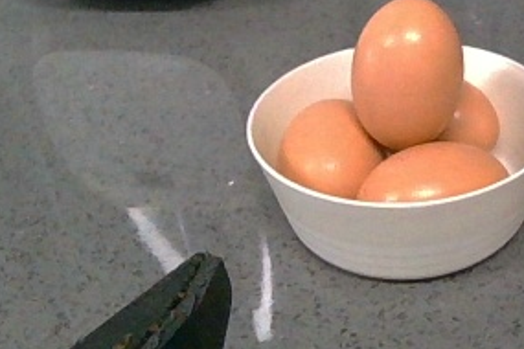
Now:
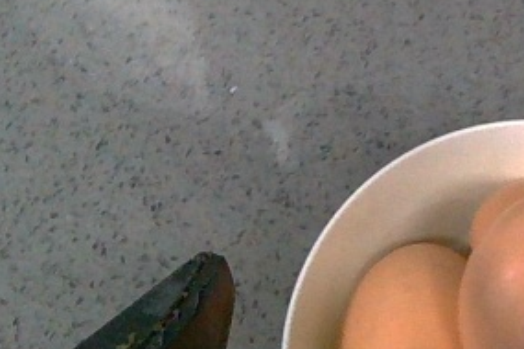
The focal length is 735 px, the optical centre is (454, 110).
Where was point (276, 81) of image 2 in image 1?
[246, 85]
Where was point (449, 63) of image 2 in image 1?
hidden
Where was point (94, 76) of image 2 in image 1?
[118, 88]
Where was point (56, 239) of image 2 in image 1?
[88, 157]
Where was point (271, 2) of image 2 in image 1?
[244, 52]
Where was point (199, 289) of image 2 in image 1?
on the gripper
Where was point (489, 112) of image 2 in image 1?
hidden
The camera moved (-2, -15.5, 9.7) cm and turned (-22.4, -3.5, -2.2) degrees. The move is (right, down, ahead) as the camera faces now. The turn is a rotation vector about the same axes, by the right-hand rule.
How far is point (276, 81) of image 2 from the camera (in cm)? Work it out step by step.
Same point in image 1: (246, 85)
Lens distortion: small
Without the rotation = (246, 85) rotated by (22.4, 3.5, 2.2) degrees = (283, -228)
Disparity in y = -228 - 81 = -309 px
Pixels from centre = -228 - 110 = -338 px
Depth = (focal length * move down - pixels from centre * move ahead) / disparity = (735 * (-15.5) - (-338) * 9.7) / (-309) = (-11392.5 - (-3278.6)) / (-309) = -8113.9 / (-309) = 26.3 cm
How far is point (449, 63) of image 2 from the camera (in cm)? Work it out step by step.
Same point in image 1: hidden, so can't triangulate
Depth ~ 26.7 cm
